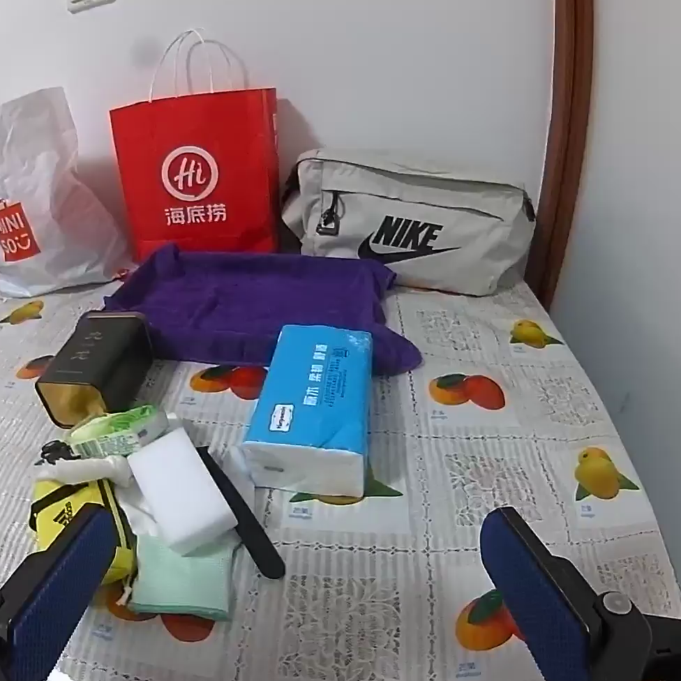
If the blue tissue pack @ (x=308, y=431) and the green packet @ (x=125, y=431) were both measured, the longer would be the blue tissue pack.
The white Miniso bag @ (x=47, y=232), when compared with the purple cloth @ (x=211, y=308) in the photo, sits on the left.
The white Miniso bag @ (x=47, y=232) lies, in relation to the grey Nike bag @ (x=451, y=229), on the left side of it in the image.
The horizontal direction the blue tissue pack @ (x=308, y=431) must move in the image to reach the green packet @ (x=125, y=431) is left.
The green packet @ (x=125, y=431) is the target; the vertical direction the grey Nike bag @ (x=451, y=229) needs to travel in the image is down.
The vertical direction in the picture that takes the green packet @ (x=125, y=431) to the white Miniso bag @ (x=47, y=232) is up.
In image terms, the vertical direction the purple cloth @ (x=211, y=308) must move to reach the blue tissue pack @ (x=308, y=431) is down.
